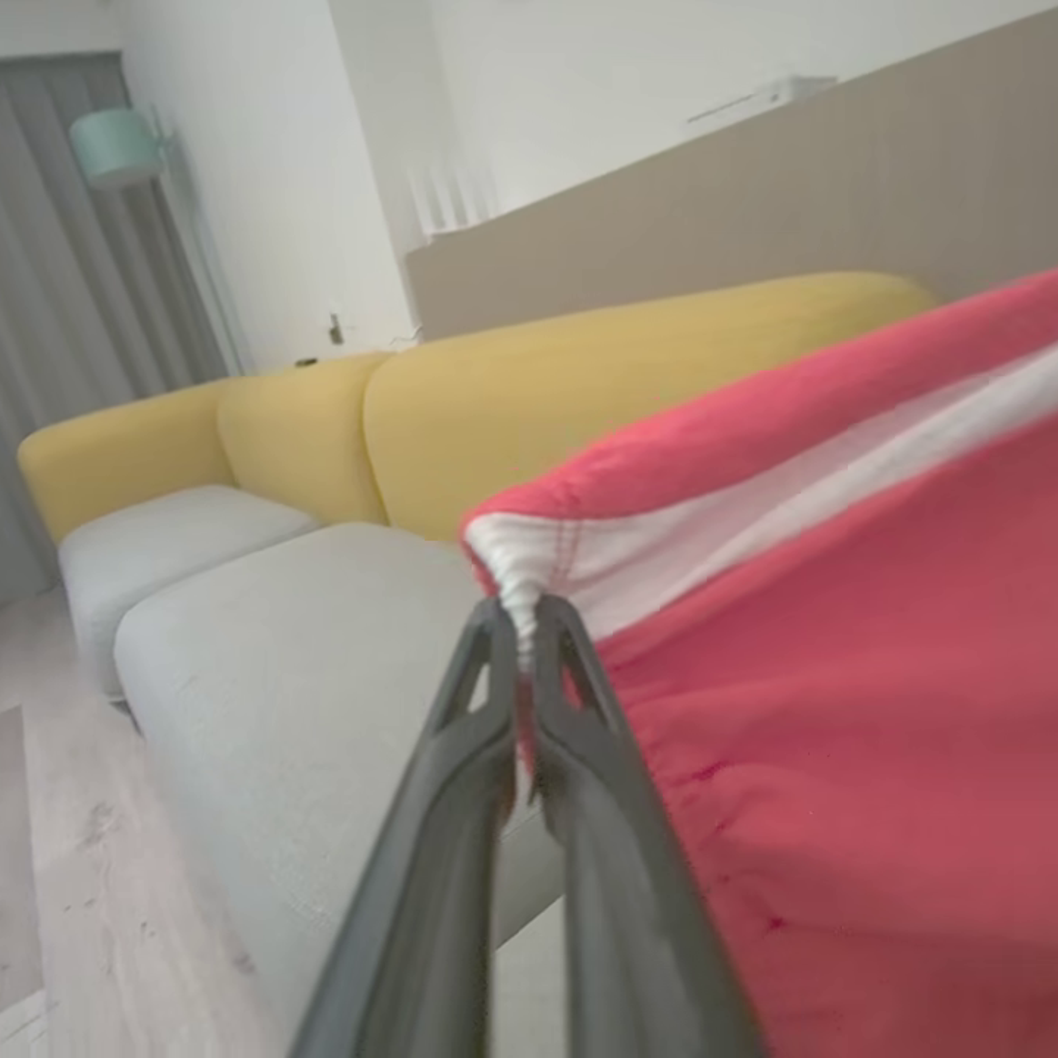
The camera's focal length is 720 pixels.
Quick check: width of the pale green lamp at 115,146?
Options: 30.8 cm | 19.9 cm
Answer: 30.8 cm
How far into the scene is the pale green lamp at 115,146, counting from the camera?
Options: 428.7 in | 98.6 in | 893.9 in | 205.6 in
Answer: 98.6 in
